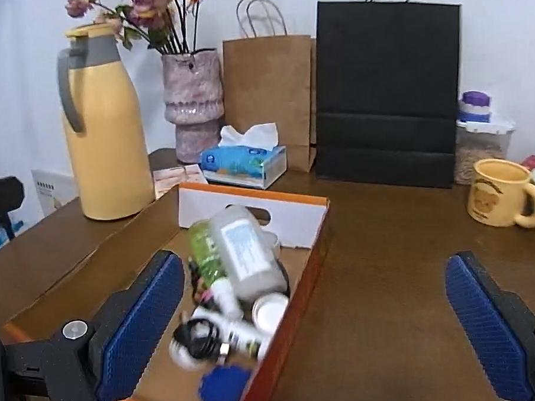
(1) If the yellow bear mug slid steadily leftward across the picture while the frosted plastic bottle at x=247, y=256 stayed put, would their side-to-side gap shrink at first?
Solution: yes
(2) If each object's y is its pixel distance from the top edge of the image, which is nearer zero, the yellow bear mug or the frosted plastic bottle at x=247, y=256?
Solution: the yellow bear mug
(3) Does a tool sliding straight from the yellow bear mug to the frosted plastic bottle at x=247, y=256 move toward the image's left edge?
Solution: yes
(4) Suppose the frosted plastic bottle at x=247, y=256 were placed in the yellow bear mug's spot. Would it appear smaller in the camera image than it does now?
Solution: yes
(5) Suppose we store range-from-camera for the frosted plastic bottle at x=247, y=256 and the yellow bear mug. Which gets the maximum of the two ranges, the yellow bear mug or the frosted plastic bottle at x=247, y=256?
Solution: the yellow bear mug
